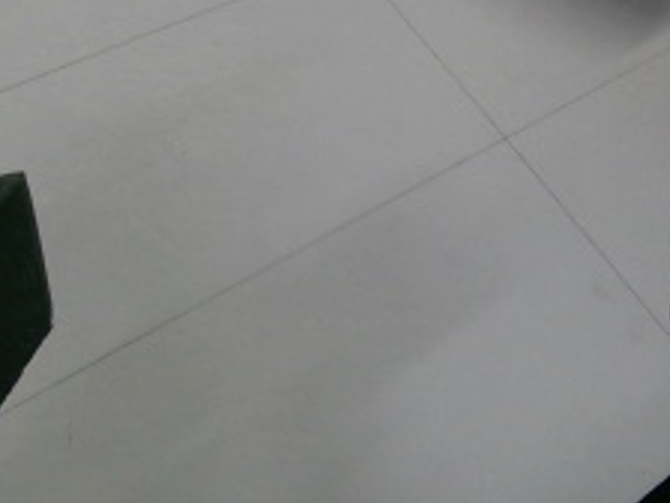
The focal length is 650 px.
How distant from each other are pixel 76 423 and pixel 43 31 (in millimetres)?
131

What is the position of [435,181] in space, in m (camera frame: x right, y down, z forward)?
(0.032, -0.022, 0.209)

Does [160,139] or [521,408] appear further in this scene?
[160,139]

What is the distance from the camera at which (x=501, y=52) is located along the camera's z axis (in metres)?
0.235

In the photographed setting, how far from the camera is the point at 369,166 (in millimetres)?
208

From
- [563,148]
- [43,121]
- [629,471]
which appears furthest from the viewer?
[563,148]

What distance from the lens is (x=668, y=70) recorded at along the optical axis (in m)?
0.241

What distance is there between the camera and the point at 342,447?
6.71 inches

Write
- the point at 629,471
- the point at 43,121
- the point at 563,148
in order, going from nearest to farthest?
the point at 629,471 < the point at 43,121 < the point at 563,148

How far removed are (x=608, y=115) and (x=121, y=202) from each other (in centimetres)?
16.7

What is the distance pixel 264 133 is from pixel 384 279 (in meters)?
0.061

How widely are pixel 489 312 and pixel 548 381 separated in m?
0.025

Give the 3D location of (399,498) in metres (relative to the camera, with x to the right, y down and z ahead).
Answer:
(0.017, 0.064, 0.167)

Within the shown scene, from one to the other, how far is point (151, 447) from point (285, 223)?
7.4 centimetres

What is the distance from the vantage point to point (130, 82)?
0.210 metres

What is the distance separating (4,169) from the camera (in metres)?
0.191

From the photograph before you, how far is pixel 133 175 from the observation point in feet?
0.642

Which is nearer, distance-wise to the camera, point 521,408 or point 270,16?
point 521,408

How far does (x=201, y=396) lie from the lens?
171 millimetres

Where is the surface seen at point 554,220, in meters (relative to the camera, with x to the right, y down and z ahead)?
(0.070, -0.010, 0.208)

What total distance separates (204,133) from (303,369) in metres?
0.082

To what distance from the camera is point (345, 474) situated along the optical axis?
0.550ft

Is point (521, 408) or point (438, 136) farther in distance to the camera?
point (438, 136)
